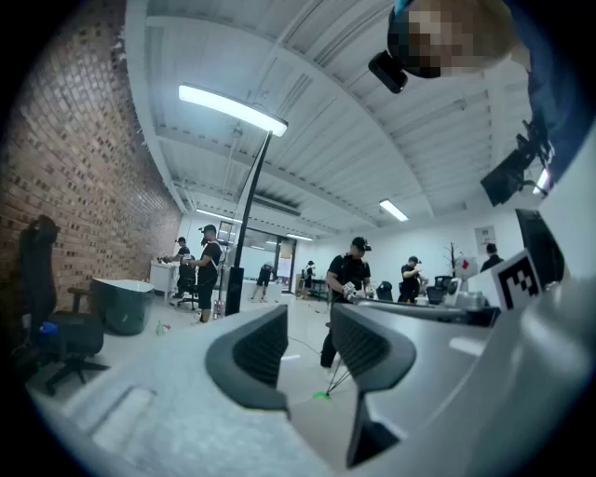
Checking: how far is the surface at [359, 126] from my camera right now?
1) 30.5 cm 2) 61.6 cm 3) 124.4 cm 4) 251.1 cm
3
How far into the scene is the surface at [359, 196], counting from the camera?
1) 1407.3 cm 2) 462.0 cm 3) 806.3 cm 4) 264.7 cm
4
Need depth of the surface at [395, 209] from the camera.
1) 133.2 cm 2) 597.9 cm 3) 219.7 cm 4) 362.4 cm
3
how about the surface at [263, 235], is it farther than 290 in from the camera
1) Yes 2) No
2
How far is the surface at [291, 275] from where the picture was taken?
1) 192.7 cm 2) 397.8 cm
2
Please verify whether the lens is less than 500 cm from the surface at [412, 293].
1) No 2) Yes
2
